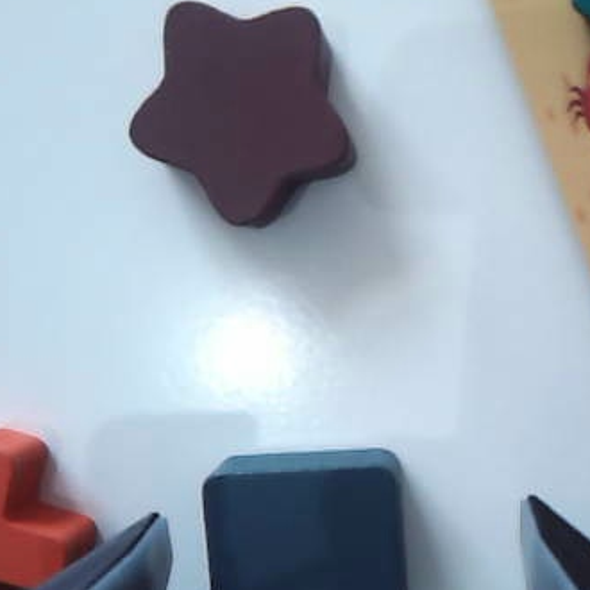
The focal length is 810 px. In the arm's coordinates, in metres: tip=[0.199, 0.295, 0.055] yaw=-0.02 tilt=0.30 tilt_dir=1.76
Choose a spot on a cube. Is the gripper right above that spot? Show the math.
Cube: at (306, 549)
Where the gripper would land: (342, 528)
Gap right in the picture ≈ -0.006 m
Gap up in the picture ≈ -0.003 m
Picture right, in the arm's axes = (cos(yaw), sin(yaw)) = (cos(-0.02), sin(-0.02)) = (1.000, -0.020)
Picture up, in the arm's axes = (-sin(yaw), cos(yaw)) = (0.020, 1.000)
Move = gap right × picture right + gap up × picture up = -0.006 × (1.000, -0.020) + (-0.003) × (0.020, 1.000) = (-0.006, -0.003) m
New position = tip + move = (0.199, 0.295) + (-0.006, -0.003) = (0.193, 0.292) m
Distance to move = √((-0.006)² + (-0.003)²) = 0.007 m
Lined up (within 0.02 m)? 0.007 < 0.02, so yes
